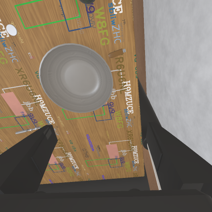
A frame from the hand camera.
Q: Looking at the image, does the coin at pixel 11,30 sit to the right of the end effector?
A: no
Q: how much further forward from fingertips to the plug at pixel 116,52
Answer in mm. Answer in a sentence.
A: For the fingertips to be even with the plug at pixel 116,52, the arm must advance 243 millimeters.
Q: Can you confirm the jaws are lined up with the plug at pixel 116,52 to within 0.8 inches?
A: no
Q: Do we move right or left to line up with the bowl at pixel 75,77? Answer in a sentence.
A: Horizontally, the bowl at pixel 75,77 is offset from the gripper to the left.
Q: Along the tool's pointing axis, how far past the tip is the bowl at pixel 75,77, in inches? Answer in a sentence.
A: The bowl at pixel 75,77 lies ahead of the gripper tips, along the gripper axis, by 9.8 inches.
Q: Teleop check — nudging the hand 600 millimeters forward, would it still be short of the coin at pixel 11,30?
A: no
